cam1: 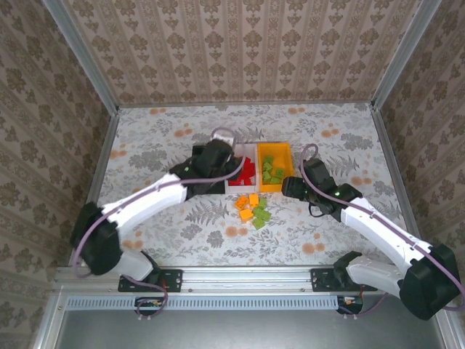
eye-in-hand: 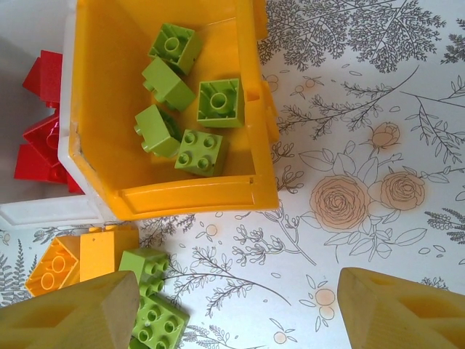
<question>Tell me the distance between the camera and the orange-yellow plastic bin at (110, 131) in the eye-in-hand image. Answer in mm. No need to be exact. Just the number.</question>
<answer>196</answer>
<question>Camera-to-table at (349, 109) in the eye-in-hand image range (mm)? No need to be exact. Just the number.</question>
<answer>207</answer>
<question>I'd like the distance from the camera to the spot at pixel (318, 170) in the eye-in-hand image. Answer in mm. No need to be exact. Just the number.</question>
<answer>206</answer>
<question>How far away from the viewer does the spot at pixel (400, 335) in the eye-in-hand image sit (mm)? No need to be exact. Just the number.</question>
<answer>61</answer>
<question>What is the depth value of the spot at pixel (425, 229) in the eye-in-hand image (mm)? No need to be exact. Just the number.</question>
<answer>181</answer>
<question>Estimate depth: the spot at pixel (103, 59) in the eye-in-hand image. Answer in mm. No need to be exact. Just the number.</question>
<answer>198</answer>
